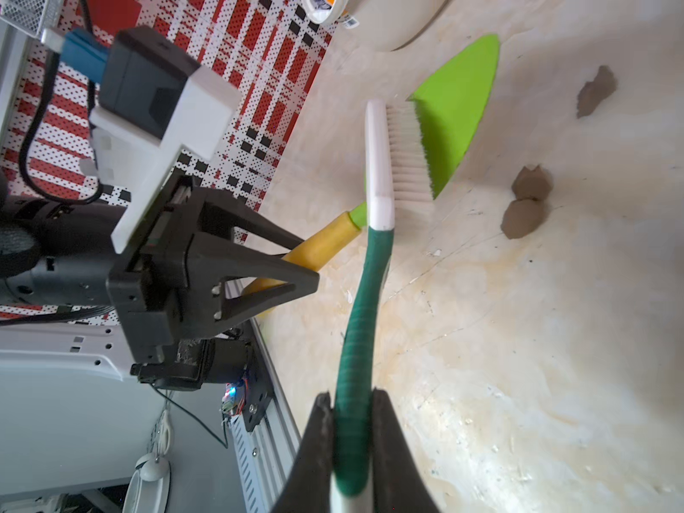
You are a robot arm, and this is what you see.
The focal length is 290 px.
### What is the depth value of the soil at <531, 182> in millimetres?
around 199 mm

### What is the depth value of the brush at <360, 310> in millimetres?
around 100 mm

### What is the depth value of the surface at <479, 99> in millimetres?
around 137 mm

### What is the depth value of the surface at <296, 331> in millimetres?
around 404 mm

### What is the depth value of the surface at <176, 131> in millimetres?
around 127 mm

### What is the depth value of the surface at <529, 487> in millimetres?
around 165 mm

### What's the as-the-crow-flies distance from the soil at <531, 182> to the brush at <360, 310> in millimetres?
around 174 mm

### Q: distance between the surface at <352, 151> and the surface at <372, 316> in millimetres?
around 357 mm

